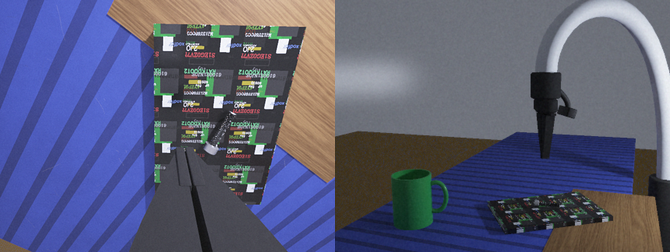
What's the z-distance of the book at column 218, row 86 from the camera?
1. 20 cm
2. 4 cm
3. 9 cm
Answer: 1.
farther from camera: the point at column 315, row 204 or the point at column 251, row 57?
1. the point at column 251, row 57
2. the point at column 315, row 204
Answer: 2.
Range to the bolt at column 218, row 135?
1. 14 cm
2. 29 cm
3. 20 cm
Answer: 3.
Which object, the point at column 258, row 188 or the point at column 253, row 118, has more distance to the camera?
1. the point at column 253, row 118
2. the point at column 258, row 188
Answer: 2.
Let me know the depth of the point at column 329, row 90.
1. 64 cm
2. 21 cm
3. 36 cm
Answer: 2.
